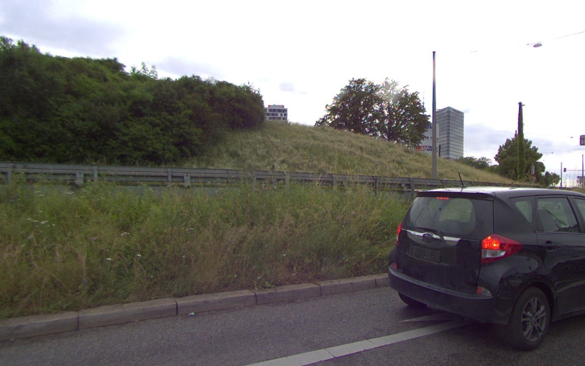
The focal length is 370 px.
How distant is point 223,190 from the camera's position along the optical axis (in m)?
7.71

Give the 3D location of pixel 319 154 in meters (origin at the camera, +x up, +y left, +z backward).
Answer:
(2.24, -2.19, -29.98)

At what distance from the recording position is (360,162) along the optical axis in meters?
29.6

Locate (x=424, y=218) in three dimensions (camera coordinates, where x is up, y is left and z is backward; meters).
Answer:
(-0.38, -1.50, -4.13)

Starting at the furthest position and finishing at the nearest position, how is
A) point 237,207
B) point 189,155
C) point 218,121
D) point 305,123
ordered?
point 305,123 → point 218,121 → point 189,155 → point 237,207

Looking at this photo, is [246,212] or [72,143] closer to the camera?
[246,212]

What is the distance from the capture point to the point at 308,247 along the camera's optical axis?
5976 mm

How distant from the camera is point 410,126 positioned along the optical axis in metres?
44.0

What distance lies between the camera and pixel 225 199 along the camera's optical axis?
6.85 m

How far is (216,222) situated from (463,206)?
4.00 meters

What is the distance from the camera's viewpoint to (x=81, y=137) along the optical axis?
66.3ft

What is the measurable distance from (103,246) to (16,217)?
131 centimetres

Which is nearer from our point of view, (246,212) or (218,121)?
(246,212)

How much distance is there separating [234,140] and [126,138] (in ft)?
30.4

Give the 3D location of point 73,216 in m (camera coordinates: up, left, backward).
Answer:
(-0.52, 3.51, -6.06)

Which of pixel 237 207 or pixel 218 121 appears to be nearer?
pixel 237 207

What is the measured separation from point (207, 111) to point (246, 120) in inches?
284

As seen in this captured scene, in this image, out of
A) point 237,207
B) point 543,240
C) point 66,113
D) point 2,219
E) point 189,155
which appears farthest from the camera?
point 189,155

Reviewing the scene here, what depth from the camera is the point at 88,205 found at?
655cm

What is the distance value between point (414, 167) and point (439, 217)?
32577 millimetres

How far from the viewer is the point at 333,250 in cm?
645

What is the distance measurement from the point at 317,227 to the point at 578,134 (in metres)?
40.6

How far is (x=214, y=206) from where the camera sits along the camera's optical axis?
633cm
